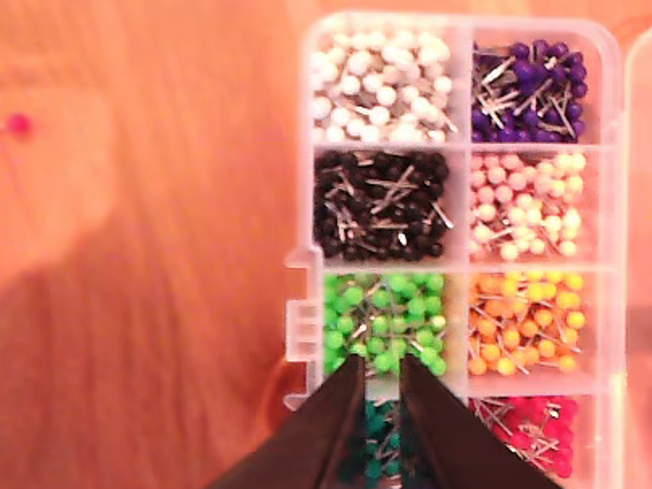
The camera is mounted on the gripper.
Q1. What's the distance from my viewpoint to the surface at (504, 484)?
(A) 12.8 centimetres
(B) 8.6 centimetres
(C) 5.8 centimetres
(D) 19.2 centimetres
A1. B

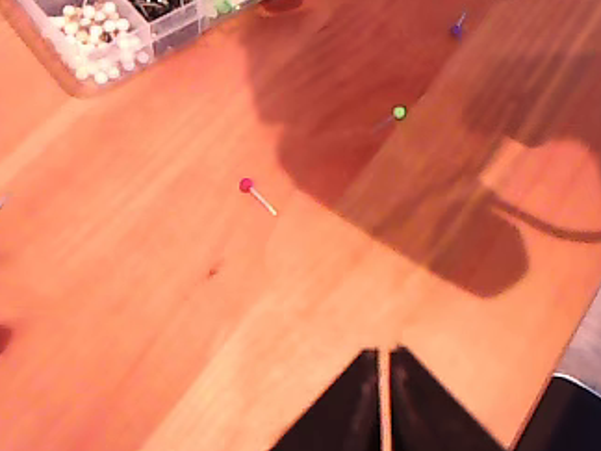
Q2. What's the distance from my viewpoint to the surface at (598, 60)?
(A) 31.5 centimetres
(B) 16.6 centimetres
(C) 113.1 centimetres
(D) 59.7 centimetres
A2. A

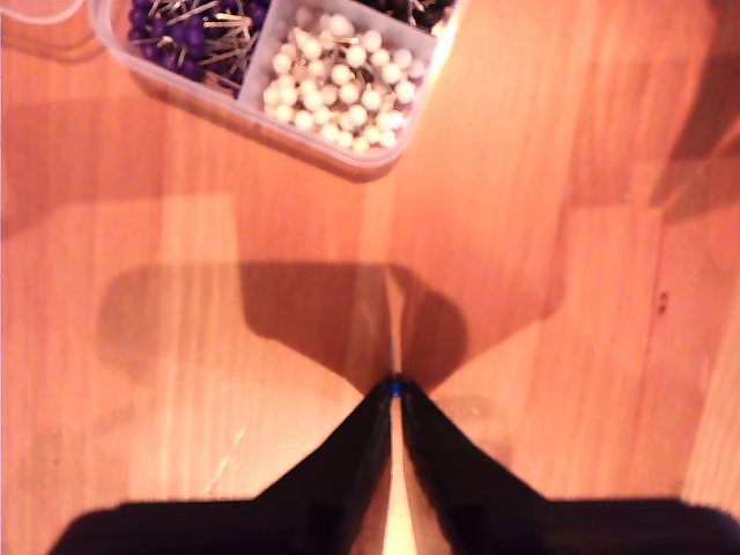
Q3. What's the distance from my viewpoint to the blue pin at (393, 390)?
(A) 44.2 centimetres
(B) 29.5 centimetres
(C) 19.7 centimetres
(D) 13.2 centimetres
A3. D

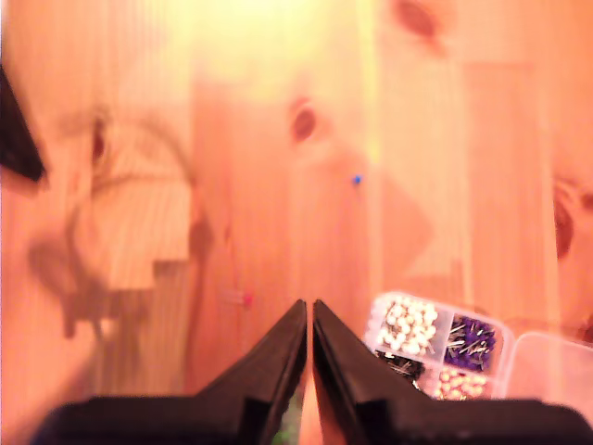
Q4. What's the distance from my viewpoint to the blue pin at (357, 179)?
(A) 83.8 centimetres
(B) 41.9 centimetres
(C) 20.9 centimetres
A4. C

